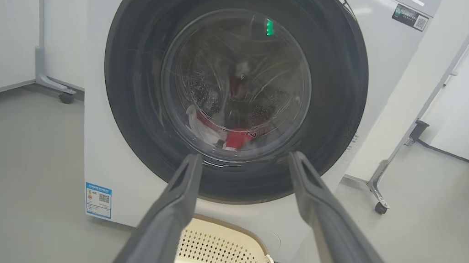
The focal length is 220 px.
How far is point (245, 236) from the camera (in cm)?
54.9
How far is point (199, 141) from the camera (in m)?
0.499
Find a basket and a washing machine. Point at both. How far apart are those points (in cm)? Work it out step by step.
Basket: pixel (223, 260), depth ≈ 57.9 cm
Washing machine: pixel (252, 49), depth ≈ 45.5 cm
Gap across the image ≈ 50.5 cm
Depth gap = 57.9 - 45.5 = 12.4 cm
Straight-line distance = √(gap across the image² + depth gap²) = √(50.5² + 12.4²) = 52.0 cm
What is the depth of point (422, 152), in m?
2.676
